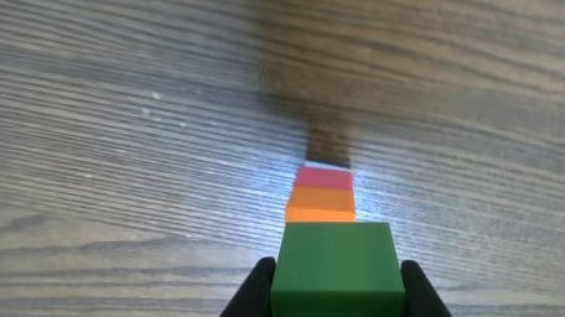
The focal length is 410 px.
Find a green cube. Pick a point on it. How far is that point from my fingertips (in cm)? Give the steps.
Where the fingertips would meet: pixel (336, 283), depth ≈ 9.9 cm
Green cube: pixel (338, 301), depth ≈ 7.9 cm
Ahead = object depth − fingertip depth = 7.9 − 9.9 = -2.0 cm
Right of the fingertips ≈ 0.0 cm
Down from the fingertips ≈ -0.3 cm
Distance = √(ahead² + right² + down²) = √((-2.0)² + 0.0² + (-0.3)²) = 2.0 cm
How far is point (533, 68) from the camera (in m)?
0.212
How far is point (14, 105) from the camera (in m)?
0.218
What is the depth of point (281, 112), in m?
0.218
